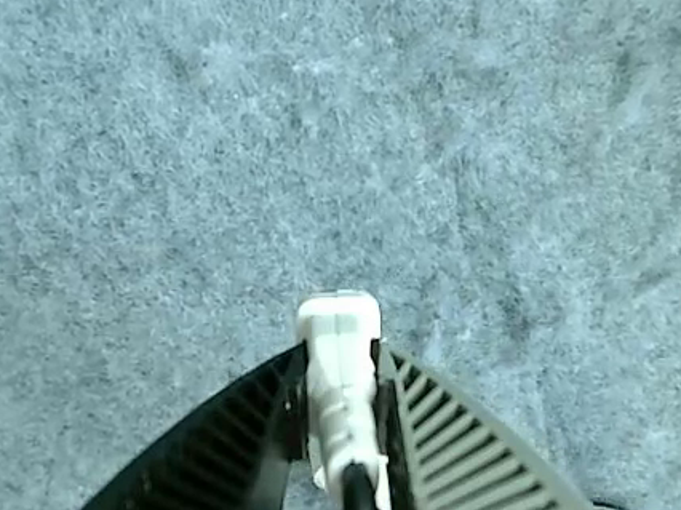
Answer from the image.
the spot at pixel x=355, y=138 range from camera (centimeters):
18.1
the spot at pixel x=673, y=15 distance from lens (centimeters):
17.4
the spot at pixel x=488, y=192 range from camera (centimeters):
19.0
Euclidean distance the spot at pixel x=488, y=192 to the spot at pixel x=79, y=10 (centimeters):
10.7
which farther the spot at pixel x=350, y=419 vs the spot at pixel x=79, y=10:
spot at pixel x=79, y=10
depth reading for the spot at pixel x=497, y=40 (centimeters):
17.3
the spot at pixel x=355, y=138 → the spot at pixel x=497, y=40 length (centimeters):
4.1
